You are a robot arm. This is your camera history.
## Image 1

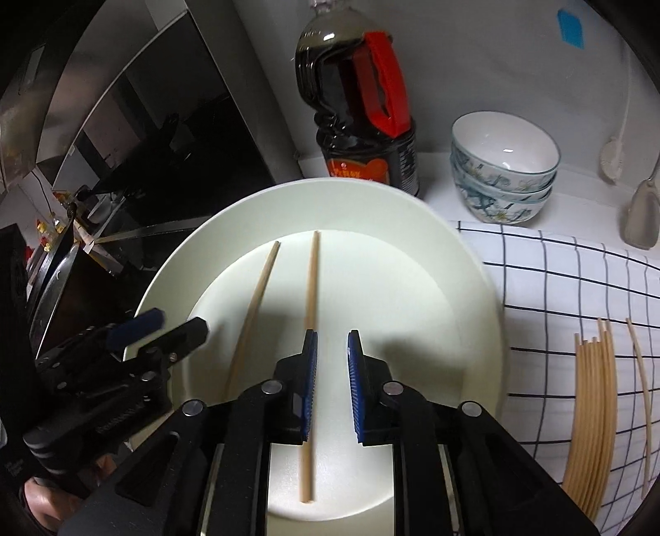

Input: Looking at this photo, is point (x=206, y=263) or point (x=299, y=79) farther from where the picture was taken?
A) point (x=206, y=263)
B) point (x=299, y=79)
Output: A
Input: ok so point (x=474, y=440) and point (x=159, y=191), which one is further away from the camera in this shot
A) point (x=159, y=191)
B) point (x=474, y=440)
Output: A
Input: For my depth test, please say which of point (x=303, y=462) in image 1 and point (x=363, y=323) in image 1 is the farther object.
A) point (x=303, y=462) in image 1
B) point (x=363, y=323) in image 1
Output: B
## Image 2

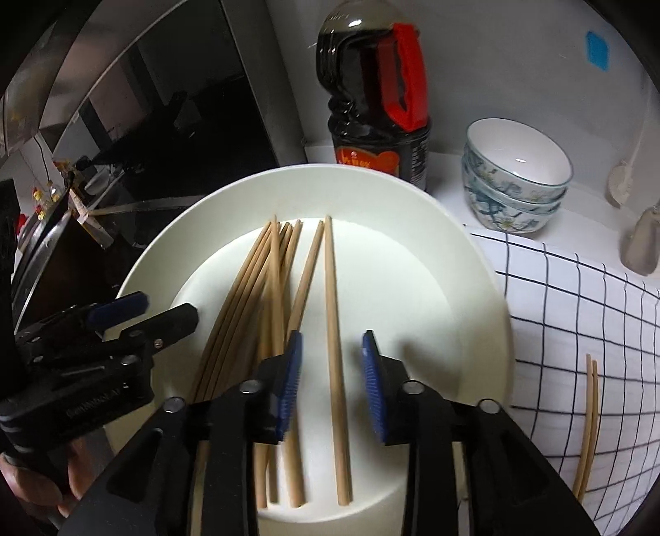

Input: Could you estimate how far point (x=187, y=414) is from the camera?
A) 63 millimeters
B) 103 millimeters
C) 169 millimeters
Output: A
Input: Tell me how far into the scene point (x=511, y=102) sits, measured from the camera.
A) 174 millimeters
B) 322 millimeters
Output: A
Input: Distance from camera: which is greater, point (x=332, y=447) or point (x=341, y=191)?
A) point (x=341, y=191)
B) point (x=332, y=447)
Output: A
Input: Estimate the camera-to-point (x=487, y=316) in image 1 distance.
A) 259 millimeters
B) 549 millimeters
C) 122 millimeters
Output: C
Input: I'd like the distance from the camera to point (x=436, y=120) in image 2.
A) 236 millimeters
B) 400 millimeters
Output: A
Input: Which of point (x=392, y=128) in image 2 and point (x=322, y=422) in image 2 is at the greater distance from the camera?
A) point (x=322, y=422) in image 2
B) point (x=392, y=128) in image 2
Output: B
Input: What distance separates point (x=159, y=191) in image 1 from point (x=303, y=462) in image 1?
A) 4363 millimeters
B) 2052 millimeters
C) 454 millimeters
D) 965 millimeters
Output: C
